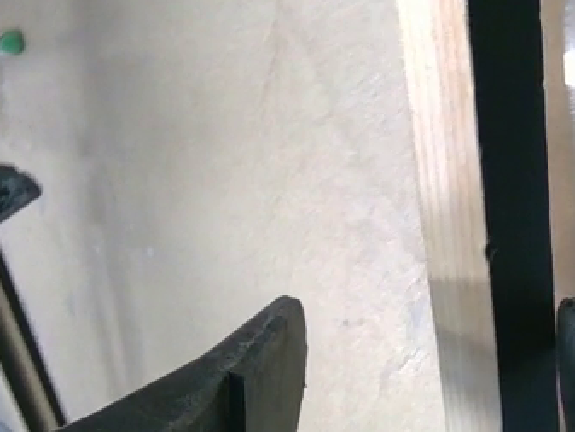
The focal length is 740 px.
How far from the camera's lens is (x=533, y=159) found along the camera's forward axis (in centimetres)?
13.3

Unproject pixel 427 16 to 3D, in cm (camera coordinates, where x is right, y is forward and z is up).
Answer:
(2.6, 13.4, 3.7)

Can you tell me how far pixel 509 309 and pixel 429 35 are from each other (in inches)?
2.14

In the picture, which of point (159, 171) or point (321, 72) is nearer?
point (321, 72)

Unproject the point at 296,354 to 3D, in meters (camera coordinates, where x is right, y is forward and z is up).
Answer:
(0.002, 0.138, -0.025)

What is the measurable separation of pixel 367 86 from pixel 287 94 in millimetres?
41

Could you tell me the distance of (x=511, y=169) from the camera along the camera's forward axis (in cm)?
13.3

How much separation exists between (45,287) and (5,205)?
174 millimetres

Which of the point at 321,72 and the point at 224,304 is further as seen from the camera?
the point at 224,304

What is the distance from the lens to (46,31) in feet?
1.383

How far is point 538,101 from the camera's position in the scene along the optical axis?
131 millimetres

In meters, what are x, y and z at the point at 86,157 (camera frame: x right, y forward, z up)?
(-0.103, 0.420, 0.030)

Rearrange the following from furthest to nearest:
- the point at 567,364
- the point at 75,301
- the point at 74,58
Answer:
the point at 75,301 → the point at 74,58 → the point at 567,364

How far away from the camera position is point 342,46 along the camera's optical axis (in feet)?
0.724

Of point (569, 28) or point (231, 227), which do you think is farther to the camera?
point (231, 227)

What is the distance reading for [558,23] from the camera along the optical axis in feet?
0.494

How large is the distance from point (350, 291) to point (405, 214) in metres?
0.043

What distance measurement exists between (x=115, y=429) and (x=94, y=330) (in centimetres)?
40.6

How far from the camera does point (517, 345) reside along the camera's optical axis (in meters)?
0.141

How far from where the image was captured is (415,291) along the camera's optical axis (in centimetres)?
21.8

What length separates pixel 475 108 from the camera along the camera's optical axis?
0.129 metres

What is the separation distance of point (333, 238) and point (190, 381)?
0.485ft

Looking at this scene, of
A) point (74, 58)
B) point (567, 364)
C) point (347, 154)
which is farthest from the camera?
point (74, 58)
